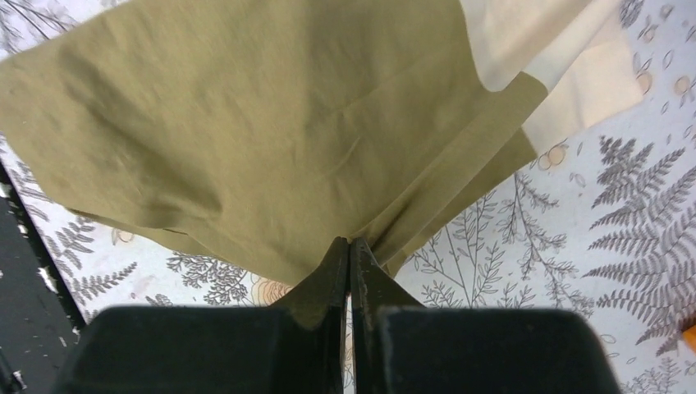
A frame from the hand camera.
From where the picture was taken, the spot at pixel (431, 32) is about 0.170 metres away.
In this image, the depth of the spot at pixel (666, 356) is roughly 0.234 metres.
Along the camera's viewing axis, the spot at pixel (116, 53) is 0.155 metres out.
